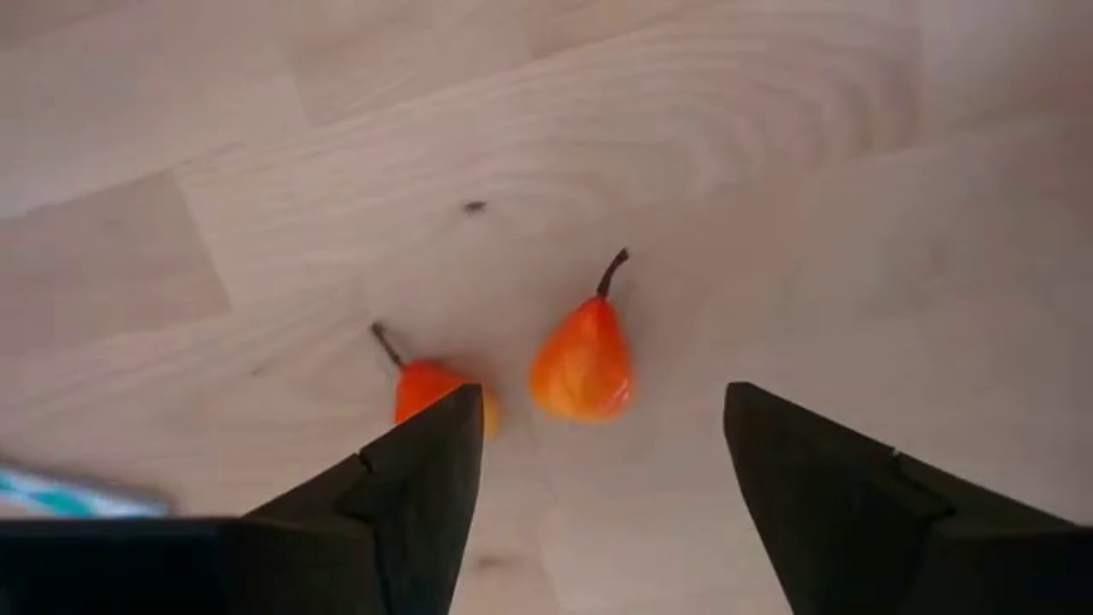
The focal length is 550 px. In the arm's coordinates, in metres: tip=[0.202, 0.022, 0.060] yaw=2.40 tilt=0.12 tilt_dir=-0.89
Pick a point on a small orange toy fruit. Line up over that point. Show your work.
Small orange toy fruit: pixel (578, 383)
Going straight down, the gripper lands at: (608, 308)
Offset right in the picture ≈ -0.008 m
Offset up in the picture ≈ -0.019 m
Picture right, in the arm's axes = (cos(yaw), sin(yaw)) = (cos(2.40), sin(2.40)) = (-0.737, 0.675)
Picture up, in the arm's axes = (-sin(yaw), cos(yaw)) = (-0.675, -0.737)
Move = offset right × picture right + offset up × picture up = -0.008 × (-0.737, 0.675) + (-0.019) × (-0.675, -0.737) = (0.019, 0.009) m
New position = tip + move = (0.202, 0.022) + (0.019, 0.009) = (0.221, 0.031) m
Distance to move = √(0.019² + 0.009²) = 0.021 m
Lined up before moving (within 0.02 m)? 0.021 ≥ 0.02, so no
